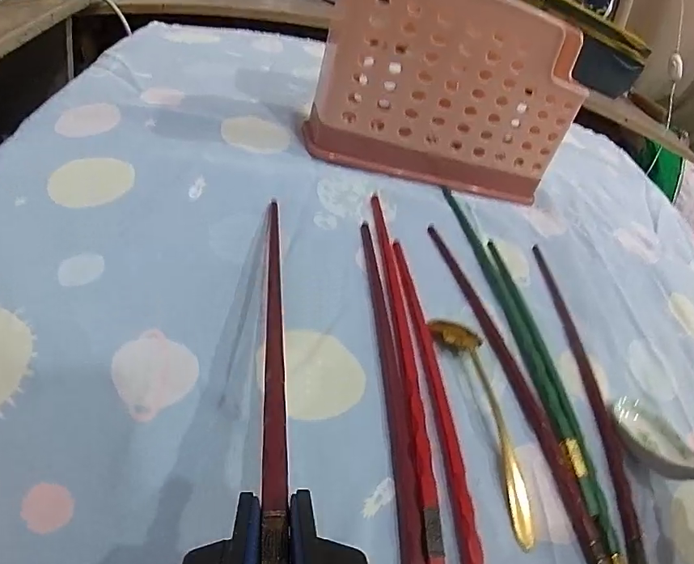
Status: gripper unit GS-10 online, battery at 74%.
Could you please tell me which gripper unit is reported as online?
The gripper unit reported as online is GS-10.

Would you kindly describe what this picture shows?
A gripper is in front of several red, dark red and green chopsticks, a gold spoon, a pale ceramic piece and a pink perforated basket on a light blue patterned cloth.

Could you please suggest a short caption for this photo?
Colourful chopsticks on a patterned cloth

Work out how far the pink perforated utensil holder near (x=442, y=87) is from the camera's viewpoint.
About 0.302 meters

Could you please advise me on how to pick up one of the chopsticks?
Grip it gently around the middle of its shaft, keeping the fingers clear of its neighbours so that it doesn't roll or drag them along.

